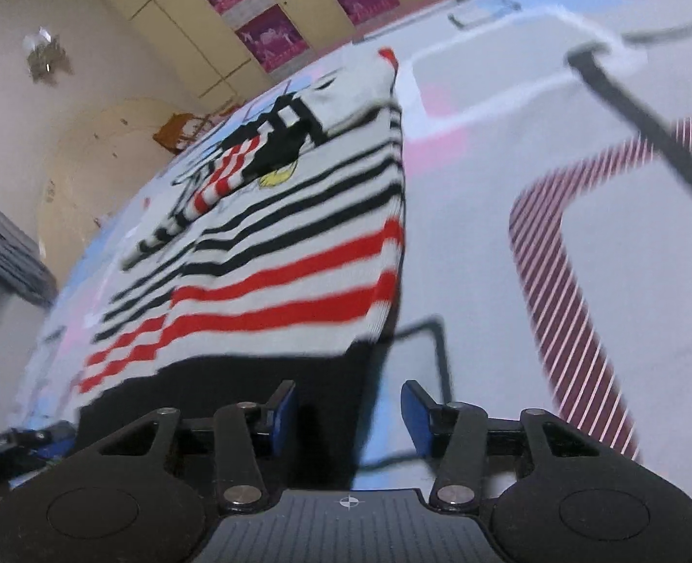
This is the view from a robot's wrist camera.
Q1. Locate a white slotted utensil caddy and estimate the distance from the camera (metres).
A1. not visible

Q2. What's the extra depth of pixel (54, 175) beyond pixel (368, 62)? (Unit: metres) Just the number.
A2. 0.786

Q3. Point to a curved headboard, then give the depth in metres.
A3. (87, 160), 1.431 metres

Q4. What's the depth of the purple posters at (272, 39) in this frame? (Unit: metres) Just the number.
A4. 2.261

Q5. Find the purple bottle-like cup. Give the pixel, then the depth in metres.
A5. not in this picture

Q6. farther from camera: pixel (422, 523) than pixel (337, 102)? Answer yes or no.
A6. no

